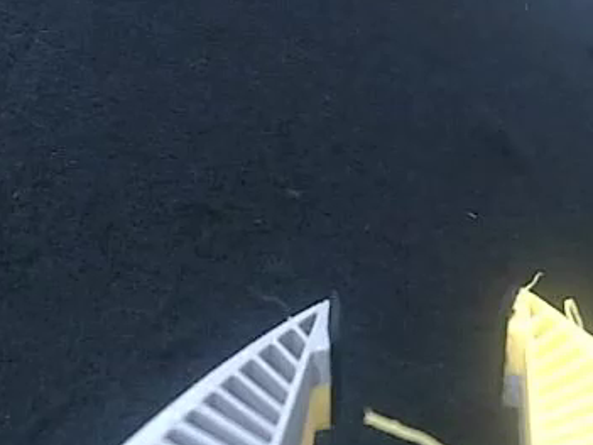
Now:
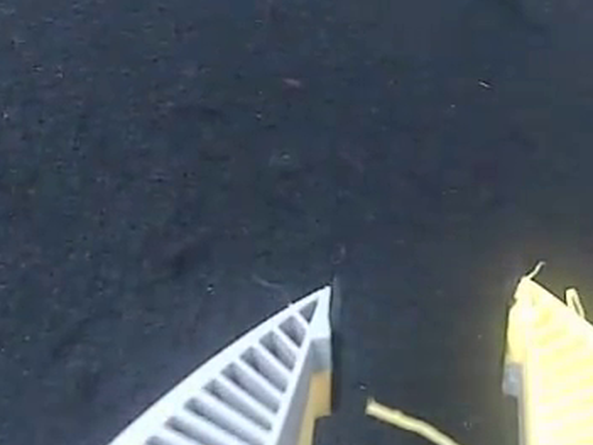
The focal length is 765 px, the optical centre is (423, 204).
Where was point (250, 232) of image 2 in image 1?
[239, 332]
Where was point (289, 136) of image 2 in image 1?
[285, 242]
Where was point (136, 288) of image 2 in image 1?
[122, 376]
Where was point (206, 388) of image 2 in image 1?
on the gripper
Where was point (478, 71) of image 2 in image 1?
[466, 201]
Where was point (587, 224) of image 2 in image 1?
hidden
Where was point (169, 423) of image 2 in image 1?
on the gripper
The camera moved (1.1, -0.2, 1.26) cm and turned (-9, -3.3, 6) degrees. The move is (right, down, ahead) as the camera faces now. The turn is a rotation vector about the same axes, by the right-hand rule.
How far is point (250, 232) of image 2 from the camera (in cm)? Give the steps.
Match in image 1: (239, 332)
Lens distortion: small
Without the rotation = (239, 332) rotated by (9, 3.3, -6) degrees = (295, 226)
Parallax in x = 295 - 250 = 45 px
Pixels from centre = 295 - 423 = -128 px
Depth = (focal length * move right - pixels from centre * move ahead) / parallax = (765 * 1.1 - (-128) * 1.26) / 45 = (841.5 - (-161.28)) / 45 = 1002.78 / 45 = 22.3 cm
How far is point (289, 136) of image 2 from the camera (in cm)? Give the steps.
Match in image 1: (285, 242)
Lens distortion: small
Without the rotation = (285, 242) rotated by (9, 3.3, -6) degrees = (328, 134)
Parallax in x = 328 - 289 = 39 px
Pixels from centre = 328 - 423 = -95 px
Depth = (focal length * move right - pixels from centre * move ahead) / parallax = (765 * 1.1 - (-95) * 1.26) / 39 = (841.5 - (-119.7)) / 39 = 961.2 / 39 = 24.6 cm
